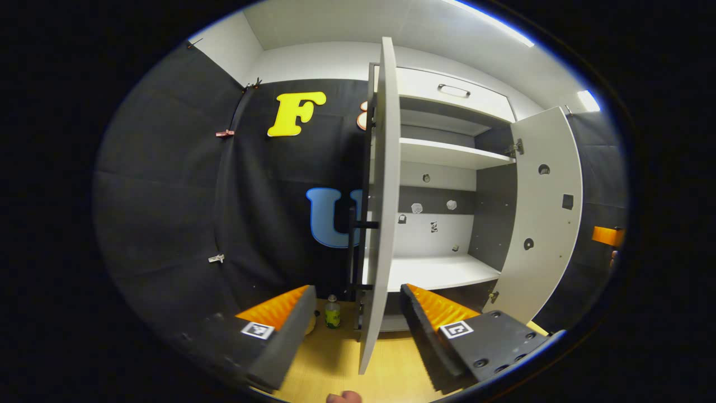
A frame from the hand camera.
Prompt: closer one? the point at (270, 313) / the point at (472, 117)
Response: point at (270, 313)

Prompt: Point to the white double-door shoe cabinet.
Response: (447, 154)

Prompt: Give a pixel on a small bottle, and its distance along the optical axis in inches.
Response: (333, 312), 21.8 inches

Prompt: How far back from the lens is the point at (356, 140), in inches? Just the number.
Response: 31.5

